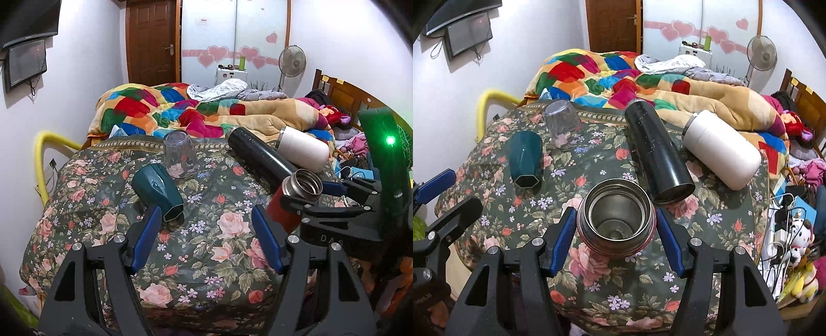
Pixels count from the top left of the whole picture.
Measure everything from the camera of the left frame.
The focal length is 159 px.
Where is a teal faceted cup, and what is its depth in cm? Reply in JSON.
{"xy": [160, 191], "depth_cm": 23.5}
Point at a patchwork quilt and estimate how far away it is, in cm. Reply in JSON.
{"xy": [160, 109], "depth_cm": 79.8}
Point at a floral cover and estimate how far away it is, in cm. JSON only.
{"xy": [214, 258], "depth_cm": 21.0}
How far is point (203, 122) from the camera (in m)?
0.646
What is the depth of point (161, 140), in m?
0.538
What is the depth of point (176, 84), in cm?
101.3
